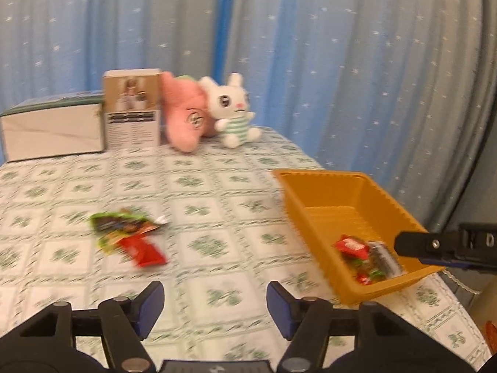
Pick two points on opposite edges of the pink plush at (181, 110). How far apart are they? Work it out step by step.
Actual size ≈ 10.9 cm
Edges: (163, 113), (207, 107)
Apparent size = sqrt((207 - 163)^2 + (113 - 107)^2) = 44 px
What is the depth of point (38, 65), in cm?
71.9
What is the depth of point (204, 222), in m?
0.42
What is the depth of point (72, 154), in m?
0.58
